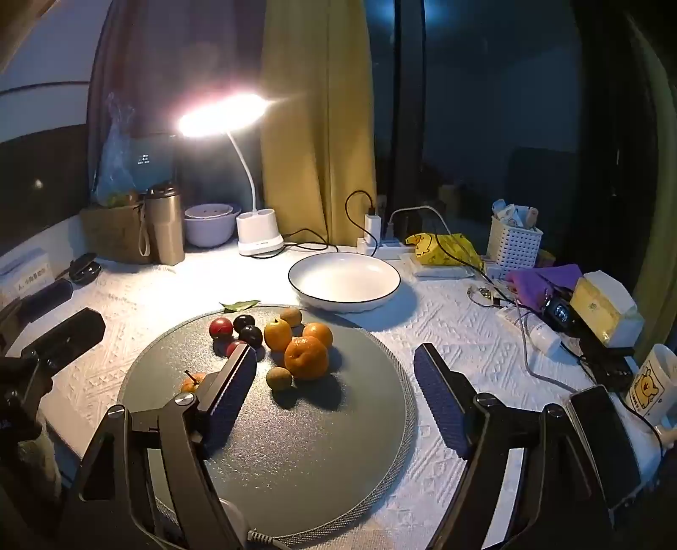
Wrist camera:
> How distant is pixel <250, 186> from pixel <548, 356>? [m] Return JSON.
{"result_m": 0.638}
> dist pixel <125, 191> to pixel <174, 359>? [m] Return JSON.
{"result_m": 0.437}
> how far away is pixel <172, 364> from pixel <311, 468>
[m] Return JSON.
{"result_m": 0.195}
